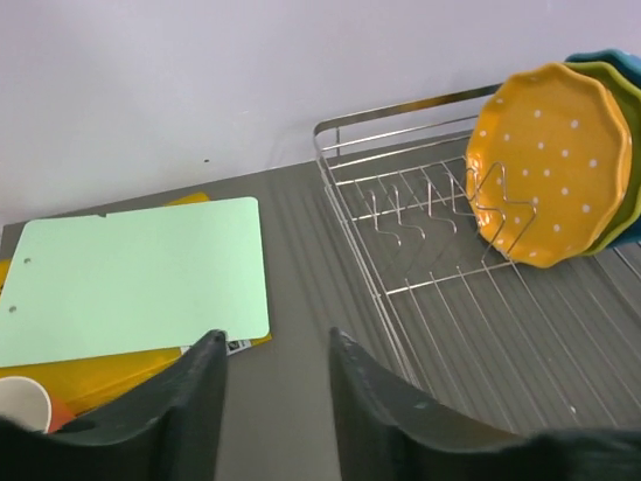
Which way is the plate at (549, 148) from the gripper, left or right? Right
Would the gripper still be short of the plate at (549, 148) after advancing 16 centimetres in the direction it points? Yes
